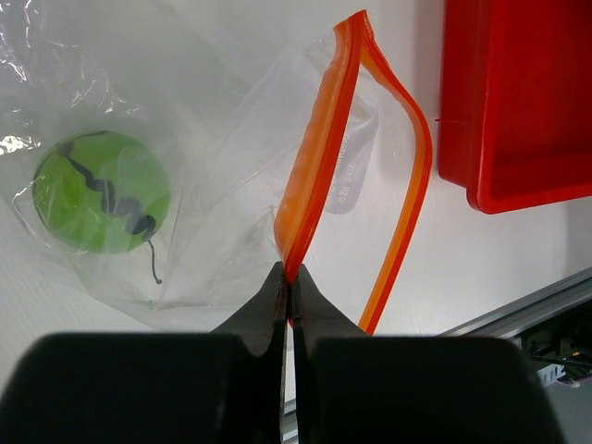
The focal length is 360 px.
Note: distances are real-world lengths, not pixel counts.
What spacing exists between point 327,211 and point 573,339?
0.406m

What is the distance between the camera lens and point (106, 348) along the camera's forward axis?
0.110 feet

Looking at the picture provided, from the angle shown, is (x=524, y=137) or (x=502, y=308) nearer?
(x=524, y=137)

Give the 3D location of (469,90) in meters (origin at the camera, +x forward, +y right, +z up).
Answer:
(0.286, 0.137, 0.108)

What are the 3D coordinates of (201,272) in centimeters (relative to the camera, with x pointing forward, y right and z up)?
(32.7, -8.7, -4.3)

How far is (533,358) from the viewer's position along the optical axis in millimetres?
476

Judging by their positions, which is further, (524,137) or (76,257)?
(524,137)

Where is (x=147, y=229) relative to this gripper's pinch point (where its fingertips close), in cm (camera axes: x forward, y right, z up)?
(14.1, -11.9, 1.6)

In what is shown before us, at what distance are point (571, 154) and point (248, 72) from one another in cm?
36.3

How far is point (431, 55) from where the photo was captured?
0.322m

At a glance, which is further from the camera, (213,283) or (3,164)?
(213,283)

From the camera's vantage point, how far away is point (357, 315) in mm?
389

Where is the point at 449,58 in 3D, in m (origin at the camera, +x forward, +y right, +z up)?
(0.311, 0.132, 0.145)

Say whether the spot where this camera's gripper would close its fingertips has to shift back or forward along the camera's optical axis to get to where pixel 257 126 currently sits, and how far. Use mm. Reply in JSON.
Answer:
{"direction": "forward", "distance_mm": 152}

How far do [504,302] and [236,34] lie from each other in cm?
42.5

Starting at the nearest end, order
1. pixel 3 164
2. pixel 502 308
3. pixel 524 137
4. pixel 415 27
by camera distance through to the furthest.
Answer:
pixel 3 164
pixel 415 27
pixel 524 137
pixel 502 308

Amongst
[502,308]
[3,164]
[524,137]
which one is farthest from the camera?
[502,308]

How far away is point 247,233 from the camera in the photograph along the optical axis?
0.328m

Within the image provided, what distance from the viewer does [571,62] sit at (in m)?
0.360

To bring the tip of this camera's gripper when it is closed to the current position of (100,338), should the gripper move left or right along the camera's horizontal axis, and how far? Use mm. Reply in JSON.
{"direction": "left", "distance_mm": 17}

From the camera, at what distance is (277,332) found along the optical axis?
83 mm

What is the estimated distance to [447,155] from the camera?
33.3cm

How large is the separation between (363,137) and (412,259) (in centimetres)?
14.4

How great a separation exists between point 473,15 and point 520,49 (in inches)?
4.23

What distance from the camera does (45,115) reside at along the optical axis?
0.258m

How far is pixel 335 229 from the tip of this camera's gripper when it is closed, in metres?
0.205

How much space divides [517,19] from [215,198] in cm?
32.2
